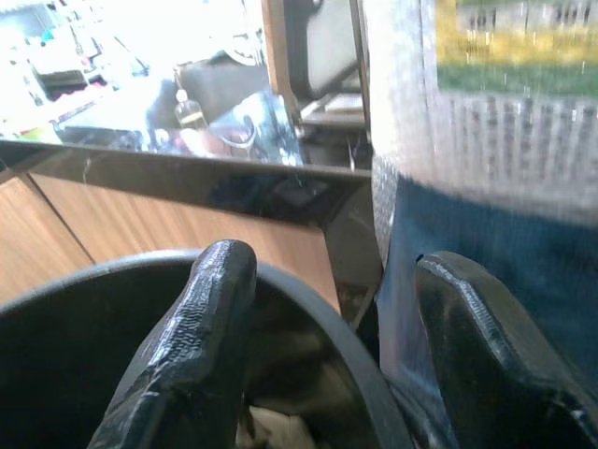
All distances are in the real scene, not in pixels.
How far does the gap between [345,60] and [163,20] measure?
891 mm

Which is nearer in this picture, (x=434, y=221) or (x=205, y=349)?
(x=205, y=349)

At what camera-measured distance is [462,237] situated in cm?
23.6

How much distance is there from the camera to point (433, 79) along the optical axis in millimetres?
180

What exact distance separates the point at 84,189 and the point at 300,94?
72.3 centimetres

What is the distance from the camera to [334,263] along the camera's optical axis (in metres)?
0.52

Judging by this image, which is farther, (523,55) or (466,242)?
(466,242)

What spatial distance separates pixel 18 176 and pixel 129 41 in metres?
0.52

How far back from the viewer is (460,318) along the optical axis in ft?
0.25

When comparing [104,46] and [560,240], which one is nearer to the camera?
[560,240]

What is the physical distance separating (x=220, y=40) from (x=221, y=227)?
0.62m

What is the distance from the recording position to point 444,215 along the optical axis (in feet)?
0.80

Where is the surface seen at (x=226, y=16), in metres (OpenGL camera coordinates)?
(-0.195, 0.525, -0.958)

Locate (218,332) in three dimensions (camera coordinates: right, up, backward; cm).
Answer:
(-1.4, -1.9, -6.4)

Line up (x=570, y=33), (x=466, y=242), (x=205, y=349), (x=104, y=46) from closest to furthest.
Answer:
(x=205, y=349)
(x=570, y=33)
(x=466, y=242)
(x=104, y=46)

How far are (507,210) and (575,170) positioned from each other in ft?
0.13

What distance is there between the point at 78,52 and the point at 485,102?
1.30m

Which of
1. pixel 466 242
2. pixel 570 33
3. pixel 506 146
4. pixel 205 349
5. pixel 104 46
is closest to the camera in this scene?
pixel 205 349

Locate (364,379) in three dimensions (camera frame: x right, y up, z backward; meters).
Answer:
(0.020, -0.051, -0.122)

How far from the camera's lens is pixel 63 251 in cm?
113.1

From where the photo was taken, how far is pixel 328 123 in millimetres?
478

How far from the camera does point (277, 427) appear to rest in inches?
10.47

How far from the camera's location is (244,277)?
8.4 centimetres
